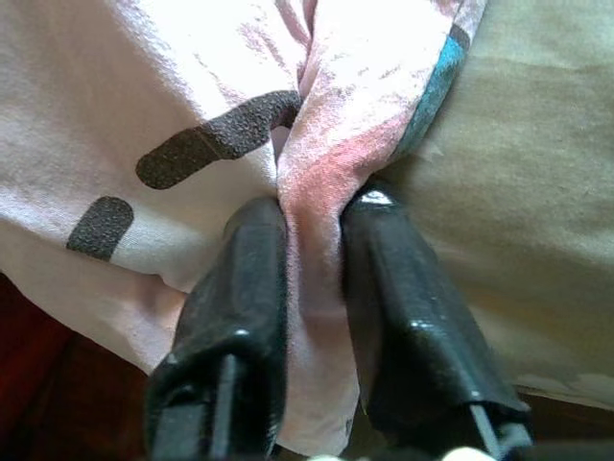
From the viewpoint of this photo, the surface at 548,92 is 0.082 m away.
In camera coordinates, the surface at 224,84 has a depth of 0.080 m.
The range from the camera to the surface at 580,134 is 0.080 m.
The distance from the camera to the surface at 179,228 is 0.099 m.
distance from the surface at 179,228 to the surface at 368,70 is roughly 0.060 m
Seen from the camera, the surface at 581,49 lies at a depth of 0.080 m.
